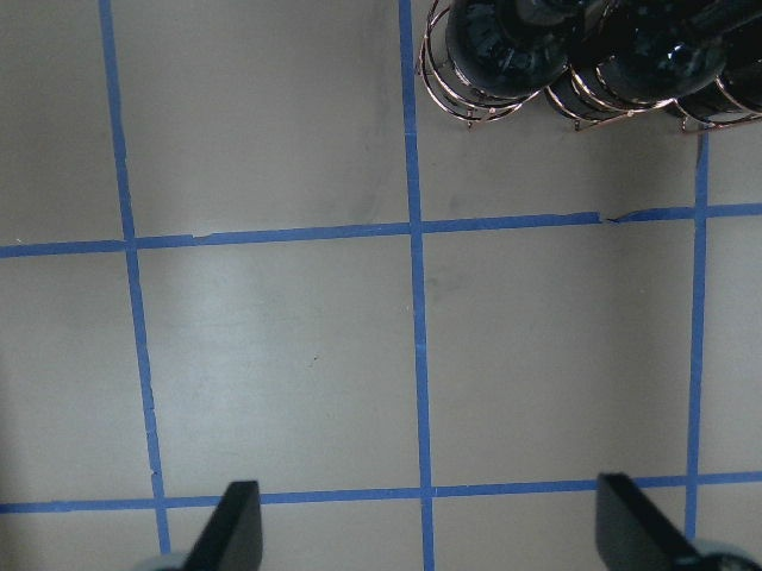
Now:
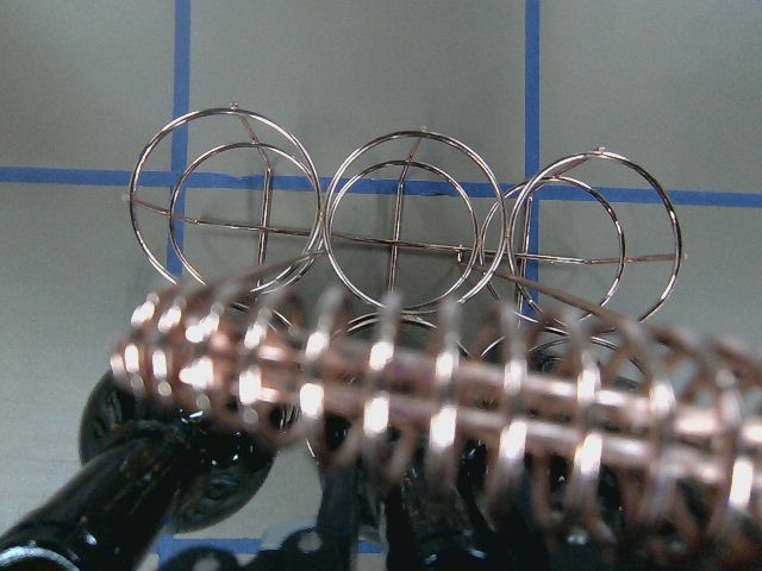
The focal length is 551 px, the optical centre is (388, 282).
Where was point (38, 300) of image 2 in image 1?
[300, 39]
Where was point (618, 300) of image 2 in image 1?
out of view
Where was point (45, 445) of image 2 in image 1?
[318, 156]
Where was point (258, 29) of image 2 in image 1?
out of view
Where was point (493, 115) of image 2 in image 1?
out of view
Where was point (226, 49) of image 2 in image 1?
out of view
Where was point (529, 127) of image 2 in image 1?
out of view
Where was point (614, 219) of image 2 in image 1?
out of view
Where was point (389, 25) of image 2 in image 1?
out of view
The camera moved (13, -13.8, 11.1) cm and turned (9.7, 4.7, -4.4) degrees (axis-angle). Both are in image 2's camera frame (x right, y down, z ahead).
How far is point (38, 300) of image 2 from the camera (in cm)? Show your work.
In image 1: (300, 39)
Lens distortion: small
Corrected for the turn = (300, 39) rotated by (-9.7, -4.7, 4.4) degrees = (274, 134)
Parallax in x = 274 − 38 = 236 px
Pixels from centre = 274 − 388 = -114 px
Depth = (focal length × move right − pixels from centre × move ahead) ÷ parallax = (551 × 13 − (-114) × 11.1) ÷ 236 = (7163 − (-1265.4)) ÷ 236 = 8428.4 ÷ 236 = 35.7 cm
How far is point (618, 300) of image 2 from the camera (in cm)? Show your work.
In image 1: out of view, so can't triangulate
Estimated depth ≈ 37.4 cm
